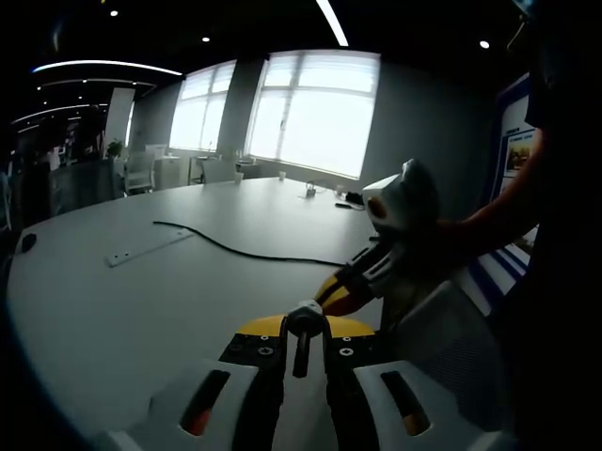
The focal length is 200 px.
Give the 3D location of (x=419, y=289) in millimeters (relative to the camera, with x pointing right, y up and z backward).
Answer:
(127, -69, -184)

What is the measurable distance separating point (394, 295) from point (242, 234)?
0.551m

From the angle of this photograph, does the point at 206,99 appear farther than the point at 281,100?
Yes

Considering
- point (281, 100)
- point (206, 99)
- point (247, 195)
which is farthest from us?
point (206, 99)

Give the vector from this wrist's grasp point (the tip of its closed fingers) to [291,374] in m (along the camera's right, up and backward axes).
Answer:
(-0.022, -0.155, -0.115)

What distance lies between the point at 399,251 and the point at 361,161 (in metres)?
2.526

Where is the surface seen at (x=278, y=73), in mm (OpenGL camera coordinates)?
(-426, 2604, -2620)

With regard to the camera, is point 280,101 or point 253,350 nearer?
point 253,350

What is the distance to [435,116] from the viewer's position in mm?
1756

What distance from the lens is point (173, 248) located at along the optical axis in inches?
18.23

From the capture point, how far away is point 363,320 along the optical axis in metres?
0.364

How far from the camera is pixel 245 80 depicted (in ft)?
9.301

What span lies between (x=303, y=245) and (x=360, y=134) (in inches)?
89.39

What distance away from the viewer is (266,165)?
118.96 inches

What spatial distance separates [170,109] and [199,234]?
5664mm

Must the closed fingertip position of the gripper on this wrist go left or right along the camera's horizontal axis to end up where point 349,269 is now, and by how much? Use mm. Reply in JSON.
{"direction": "right", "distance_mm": 51}

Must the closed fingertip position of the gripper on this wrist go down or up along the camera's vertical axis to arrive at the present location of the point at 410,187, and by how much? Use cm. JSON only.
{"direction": "up", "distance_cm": 9.8}

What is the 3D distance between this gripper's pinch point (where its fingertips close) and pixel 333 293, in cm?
9.9

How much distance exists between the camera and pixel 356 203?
5.233ft

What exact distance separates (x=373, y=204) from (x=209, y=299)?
0.335 meters

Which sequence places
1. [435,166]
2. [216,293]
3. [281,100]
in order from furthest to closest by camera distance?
[281,100]
[435,166]
[216,293]

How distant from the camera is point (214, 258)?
1.551 ft

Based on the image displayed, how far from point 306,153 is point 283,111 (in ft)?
2.730

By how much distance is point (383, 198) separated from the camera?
0.630 feet

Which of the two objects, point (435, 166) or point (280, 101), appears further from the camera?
point (280, 101)

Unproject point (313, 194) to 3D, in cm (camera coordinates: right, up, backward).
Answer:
(7.5, 25.2, -153.9)

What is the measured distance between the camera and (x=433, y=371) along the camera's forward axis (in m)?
0.184
